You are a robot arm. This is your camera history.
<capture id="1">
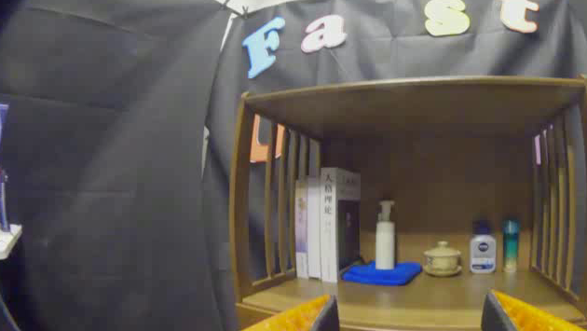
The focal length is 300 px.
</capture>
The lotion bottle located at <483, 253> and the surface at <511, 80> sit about 0.449 m from each other.
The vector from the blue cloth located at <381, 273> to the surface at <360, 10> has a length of 1.443 m.
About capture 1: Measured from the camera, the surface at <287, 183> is 0.687 m away.
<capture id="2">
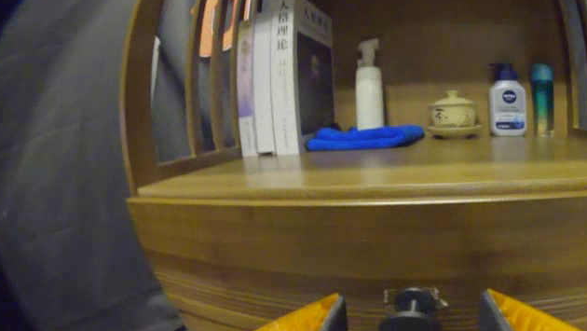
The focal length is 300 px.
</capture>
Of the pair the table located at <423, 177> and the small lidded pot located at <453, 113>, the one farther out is the small lidded pot.
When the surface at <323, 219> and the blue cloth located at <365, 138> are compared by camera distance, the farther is the blue cloth located at <365, 138>.
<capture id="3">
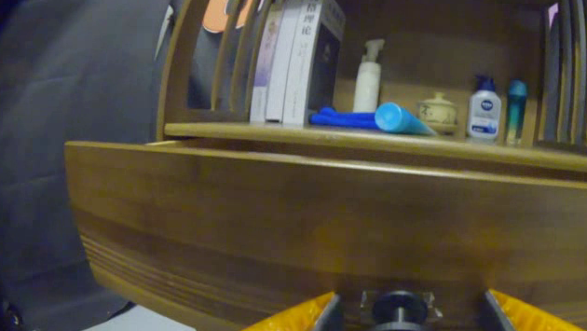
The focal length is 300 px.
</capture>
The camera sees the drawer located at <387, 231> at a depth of 0.124 m.
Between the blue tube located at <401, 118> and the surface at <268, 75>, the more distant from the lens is the surface at <268, 75>.
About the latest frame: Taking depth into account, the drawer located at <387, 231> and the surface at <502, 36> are 0.604 m apart.
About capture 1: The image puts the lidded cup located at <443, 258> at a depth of 0.555 m.
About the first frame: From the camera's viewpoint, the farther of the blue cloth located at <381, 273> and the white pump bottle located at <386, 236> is the white pump bottle.
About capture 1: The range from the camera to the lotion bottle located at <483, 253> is 0.541 m.
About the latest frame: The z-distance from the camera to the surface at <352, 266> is 0.133 m.
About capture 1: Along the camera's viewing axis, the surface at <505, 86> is 0.337 m out.
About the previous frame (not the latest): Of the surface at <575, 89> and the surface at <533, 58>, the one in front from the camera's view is the surface at <575, 89>.
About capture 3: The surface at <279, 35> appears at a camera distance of 0.466 m.
